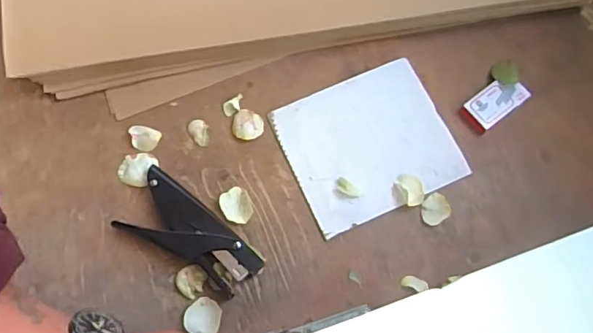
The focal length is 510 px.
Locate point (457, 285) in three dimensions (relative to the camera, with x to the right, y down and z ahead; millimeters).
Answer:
(101, 74, 321)

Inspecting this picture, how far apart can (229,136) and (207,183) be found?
59mm

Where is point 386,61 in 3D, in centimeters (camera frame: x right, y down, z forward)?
(10.4, -12.1, 59.4)

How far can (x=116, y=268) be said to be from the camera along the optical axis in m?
0.52

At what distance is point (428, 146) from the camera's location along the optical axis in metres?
0.56

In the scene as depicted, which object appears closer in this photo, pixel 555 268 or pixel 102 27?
pixel 555 268

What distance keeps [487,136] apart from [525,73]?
0.10 meters

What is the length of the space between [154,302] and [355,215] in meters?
0.22

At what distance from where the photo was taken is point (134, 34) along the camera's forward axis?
0.55 meters

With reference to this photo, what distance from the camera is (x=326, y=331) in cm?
29.0

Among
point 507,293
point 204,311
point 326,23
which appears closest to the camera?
point 507,293

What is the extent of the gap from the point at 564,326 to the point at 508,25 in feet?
1.31

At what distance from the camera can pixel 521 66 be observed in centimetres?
60.0

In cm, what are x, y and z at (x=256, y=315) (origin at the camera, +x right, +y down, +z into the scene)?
(-4.0, 14.7, 50.6)

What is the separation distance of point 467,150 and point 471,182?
0.122ft

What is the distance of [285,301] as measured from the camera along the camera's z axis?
0.51 m

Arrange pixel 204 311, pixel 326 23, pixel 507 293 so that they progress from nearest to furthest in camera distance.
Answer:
pixel 507 293, pixel 204 311, pixel 326 23

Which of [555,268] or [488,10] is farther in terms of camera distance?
[488,10]

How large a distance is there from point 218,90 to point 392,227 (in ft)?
0.80

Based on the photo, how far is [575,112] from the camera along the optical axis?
578mm

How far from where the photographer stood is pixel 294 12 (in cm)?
56.1

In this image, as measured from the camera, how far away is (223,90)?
0.58 metres

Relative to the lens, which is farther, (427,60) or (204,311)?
(427,60)
